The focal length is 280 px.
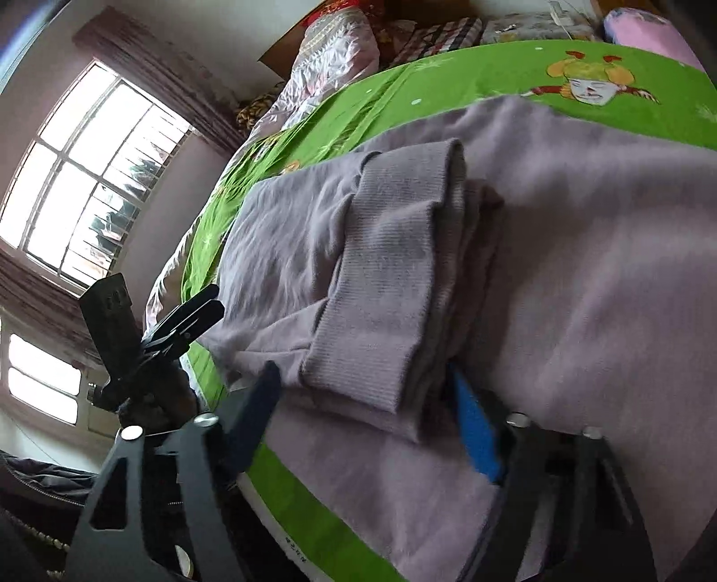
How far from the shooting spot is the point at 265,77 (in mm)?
1613

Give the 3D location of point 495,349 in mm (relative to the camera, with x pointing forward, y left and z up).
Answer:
(121, -66, -26)

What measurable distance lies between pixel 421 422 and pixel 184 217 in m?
2.30

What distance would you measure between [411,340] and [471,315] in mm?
37

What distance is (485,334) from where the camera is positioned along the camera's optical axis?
5.03 inches

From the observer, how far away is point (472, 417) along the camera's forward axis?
0.09m

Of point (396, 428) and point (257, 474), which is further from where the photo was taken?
point (257, 474)

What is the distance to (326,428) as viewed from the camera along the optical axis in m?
0.16

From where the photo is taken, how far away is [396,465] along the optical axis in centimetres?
12.7

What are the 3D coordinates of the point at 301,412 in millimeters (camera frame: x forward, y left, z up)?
(181, 41, -82)

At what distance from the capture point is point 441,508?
0.331 feet

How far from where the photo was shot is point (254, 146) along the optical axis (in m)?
0.58

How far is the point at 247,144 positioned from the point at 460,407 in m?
1.48

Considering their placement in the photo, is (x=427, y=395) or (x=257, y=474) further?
(x=257, y=474)

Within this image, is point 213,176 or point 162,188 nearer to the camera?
point 162,188

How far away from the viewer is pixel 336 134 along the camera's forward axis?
360 millimetres

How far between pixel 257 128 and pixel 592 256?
154.2cm
